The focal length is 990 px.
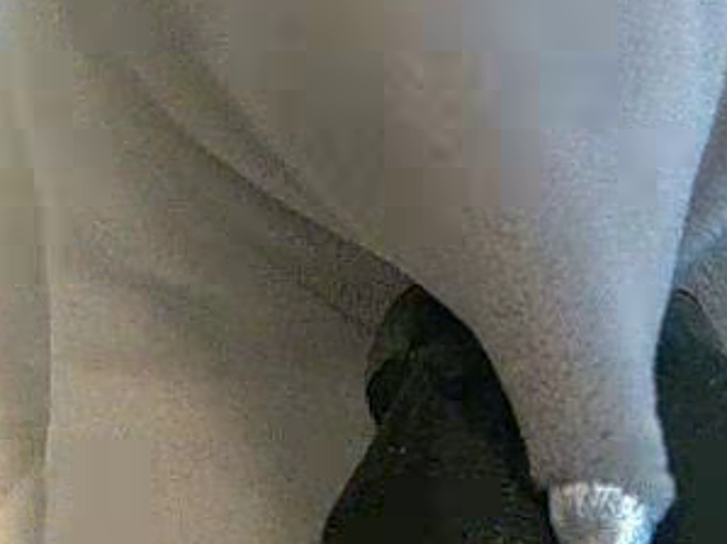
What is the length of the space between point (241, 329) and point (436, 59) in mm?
59

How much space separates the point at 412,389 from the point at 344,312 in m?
0.041

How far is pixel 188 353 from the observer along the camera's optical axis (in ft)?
0.408

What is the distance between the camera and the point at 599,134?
0.213 feet

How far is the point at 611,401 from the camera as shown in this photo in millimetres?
63

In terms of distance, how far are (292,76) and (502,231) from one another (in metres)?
0.022

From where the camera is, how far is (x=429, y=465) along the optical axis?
6.3 centimetres

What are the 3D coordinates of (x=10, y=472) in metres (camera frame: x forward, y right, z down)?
(0.237, -0.079, 0.046)

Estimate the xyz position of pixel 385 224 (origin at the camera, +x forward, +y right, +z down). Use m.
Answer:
(0.072, 0.002, -0.003)

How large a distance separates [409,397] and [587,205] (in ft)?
0.057

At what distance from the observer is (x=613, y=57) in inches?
2.62

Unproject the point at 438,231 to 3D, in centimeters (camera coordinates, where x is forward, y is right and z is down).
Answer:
(6.7, 0.5, -0.3)

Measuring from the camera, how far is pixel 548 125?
0.064 m

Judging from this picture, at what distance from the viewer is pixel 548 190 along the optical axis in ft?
0.210

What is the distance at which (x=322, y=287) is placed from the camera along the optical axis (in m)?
0.108

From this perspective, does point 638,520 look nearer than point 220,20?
Yes

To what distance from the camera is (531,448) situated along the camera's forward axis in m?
0.064
